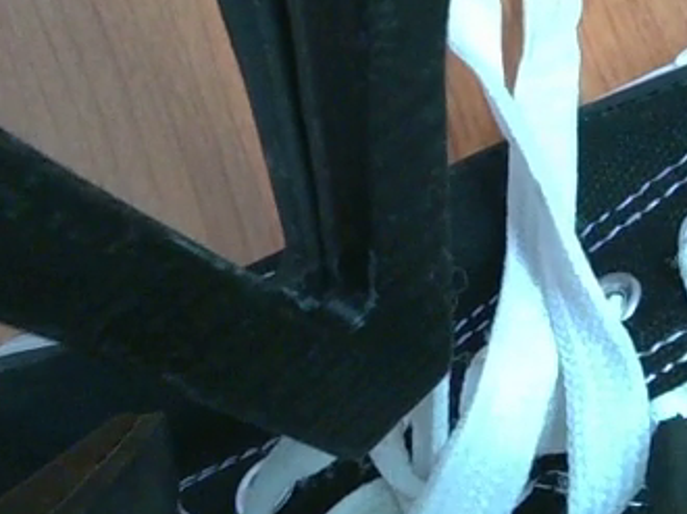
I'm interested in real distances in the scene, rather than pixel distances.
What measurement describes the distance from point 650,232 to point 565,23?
0.055 m

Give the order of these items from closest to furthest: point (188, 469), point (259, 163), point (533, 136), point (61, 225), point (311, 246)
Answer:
point (61, 225)
point (311, 246)
point (533, 136)
point (188, 469)
point (259, 163)

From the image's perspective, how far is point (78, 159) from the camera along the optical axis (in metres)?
0.189

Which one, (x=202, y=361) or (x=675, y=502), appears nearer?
(x=202, y=361)

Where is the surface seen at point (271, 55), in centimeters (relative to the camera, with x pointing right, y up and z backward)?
(-0.7, 1.9, -7.4)

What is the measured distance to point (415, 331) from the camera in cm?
7.6

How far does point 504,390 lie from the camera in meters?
0.094

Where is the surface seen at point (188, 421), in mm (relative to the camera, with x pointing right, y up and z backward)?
(-25, -26, -137)

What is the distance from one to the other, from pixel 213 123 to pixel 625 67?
8.5 cm

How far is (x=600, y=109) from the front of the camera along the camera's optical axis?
11.0cm

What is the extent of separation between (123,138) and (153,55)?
20mm

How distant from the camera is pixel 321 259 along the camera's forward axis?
76 millimetres

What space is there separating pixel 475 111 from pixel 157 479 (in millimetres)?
87

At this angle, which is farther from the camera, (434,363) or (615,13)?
(615,13)

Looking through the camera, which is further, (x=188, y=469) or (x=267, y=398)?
(x=188, y=469)

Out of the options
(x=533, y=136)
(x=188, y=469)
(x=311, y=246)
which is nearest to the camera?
(x=311, y=246)

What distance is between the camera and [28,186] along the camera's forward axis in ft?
0.159

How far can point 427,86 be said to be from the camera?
65 millimetres

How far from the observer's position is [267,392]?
69mm

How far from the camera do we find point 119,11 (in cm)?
18.2

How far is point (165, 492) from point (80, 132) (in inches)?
4.23

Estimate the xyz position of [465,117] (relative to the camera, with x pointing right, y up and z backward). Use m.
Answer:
(0.023, 0.027, -0.152)
